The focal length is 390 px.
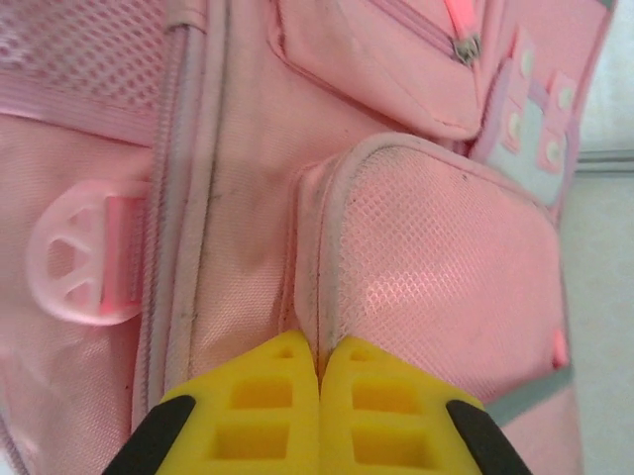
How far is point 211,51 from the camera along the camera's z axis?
0.09 metres

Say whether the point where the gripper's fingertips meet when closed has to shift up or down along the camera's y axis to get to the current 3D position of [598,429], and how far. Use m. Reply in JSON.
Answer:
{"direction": "down", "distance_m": 0.247}

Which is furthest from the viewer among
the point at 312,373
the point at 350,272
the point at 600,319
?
the point at 600,319

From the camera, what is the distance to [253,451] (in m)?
0.06

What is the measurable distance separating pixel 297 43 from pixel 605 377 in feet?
2.23

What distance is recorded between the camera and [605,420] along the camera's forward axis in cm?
54.5

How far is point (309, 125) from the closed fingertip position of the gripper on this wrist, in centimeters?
6.4

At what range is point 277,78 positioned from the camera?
10.3 centimetres

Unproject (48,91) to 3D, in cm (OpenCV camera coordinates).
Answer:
(-5.6, -3.0, 8.0)

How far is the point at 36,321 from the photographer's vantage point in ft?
0.28

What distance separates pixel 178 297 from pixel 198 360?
16 mm

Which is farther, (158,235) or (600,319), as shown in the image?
(600,319)

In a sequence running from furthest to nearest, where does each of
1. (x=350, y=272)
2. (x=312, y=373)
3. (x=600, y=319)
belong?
(x=600, y=319)
(x=350, y=272)
(x=312, y=373)

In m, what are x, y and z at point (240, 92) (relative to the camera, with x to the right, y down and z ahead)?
(-0.018, -0.035, 0.094)

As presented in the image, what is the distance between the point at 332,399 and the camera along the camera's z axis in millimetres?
64

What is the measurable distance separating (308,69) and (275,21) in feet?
0.05

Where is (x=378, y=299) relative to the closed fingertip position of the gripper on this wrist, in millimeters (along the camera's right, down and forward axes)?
(15, -14, 3)

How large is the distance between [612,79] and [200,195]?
2.084 ft

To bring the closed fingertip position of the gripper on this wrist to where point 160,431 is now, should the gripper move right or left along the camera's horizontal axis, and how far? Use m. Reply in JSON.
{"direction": "left", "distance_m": 0.023}

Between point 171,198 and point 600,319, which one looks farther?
point 600,319

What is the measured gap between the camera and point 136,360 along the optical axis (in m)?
0.10

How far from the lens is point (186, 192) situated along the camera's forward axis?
8.7cm

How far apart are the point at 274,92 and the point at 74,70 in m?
0.05

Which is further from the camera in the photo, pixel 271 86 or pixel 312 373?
pixel 271 86

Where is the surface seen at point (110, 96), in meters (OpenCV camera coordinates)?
(-0.046, -0.031, 0.086)

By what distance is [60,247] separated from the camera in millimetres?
82

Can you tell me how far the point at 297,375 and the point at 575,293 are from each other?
699mm
